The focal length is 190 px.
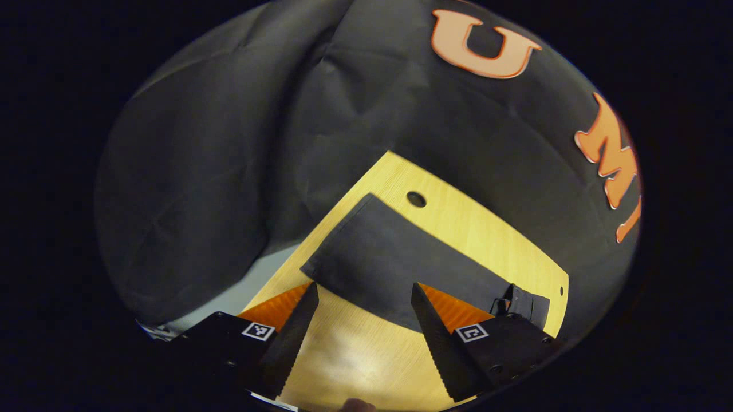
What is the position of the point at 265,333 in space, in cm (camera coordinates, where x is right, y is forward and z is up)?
(-5.0, 6.0, -7.0)

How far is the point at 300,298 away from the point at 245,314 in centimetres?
4.6

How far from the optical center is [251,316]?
0.078 meters

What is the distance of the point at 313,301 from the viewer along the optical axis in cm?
14.0

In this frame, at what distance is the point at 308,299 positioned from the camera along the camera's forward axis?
12.6 centimetres

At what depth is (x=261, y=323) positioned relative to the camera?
0.240ft

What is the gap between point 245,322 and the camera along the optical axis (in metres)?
0.065

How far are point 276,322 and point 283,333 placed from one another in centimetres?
1.1

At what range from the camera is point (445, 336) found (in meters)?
0.067

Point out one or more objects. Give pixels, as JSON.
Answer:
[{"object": "dark jeans", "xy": [395, 269]}, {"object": "wooden worktop", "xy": [355, 355]}]

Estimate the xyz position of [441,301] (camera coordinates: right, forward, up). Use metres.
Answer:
(0.054, 0.108, -0.075)

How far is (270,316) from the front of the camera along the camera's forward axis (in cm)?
8.3

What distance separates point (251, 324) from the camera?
6.5 centimetres
